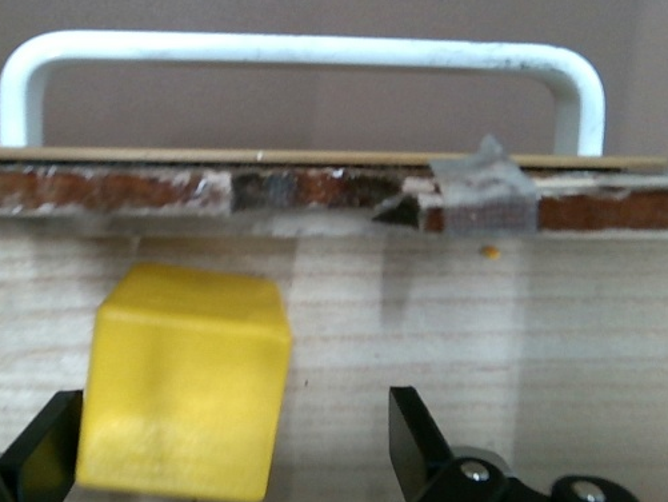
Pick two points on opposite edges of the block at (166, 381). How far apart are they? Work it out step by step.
Physical size ≈ 4.9 cm
Endpoints: (88, 371), (282, 397)
Size in pixels = sqrt((282 - 88)^2 + (397 - 371)^2) = 196 px
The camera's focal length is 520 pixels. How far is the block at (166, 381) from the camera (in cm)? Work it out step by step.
Distance from the camera = focal length * physical size / size in pixels = 520 * 4.9 / 196 = 13.0 cm
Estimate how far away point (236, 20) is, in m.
0.270
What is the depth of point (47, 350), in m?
0.176
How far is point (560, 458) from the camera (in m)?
0.195
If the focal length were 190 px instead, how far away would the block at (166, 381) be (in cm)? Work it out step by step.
Distance from the camera = focal length * physical size / size in pixels = 190 * 4.9 / 196 = 4.8 cm
